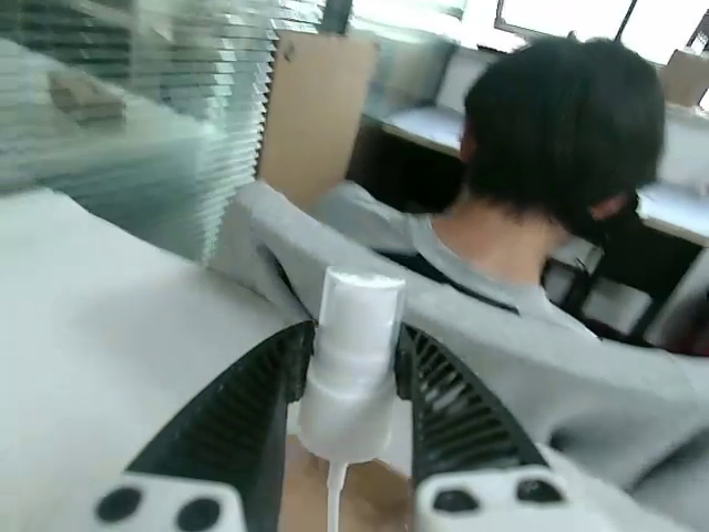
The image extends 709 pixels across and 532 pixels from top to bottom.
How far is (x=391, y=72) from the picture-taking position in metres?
1.469

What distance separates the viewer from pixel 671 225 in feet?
4.645

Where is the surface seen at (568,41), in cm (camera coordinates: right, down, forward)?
(19.6, -21.7, 48.6)

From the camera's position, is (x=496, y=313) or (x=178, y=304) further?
(x=178, y=304)

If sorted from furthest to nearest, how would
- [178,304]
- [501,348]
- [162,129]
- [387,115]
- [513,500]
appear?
1. [387,115]
2. [162,129]
3. [178,304]
4. [501,348]
5. [513,500]

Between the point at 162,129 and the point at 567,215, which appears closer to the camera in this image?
the point at 567,215

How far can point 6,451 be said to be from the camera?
38.8 cm

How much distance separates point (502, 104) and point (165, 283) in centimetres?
43.8

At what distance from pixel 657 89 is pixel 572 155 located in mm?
109

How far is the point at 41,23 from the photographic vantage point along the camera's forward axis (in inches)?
25.01

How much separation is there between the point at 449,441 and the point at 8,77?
767 millimetres

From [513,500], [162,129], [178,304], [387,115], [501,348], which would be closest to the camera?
[513,500]

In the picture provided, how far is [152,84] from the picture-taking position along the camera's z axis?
0.808 m

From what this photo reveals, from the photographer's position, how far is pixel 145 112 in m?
0.821

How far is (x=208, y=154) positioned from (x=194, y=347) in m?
0.550

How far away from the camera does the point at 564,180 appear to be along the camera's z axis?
47.5 cm

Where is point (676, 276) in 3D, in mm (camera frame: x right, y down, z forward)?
(955, 32, 1546)

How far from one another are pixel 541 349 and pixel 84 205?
0.737 metres

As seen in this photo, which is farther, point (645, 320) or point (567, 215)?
point (645, 320)

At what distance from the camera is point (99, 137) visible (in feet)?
2.545

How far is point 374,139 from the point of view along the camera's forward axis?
1560mm

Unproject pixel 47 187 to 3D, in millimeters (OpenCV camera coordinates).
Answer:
(-472, -116, 740)

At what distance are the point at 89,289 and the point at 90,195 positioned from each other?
0.295 meters
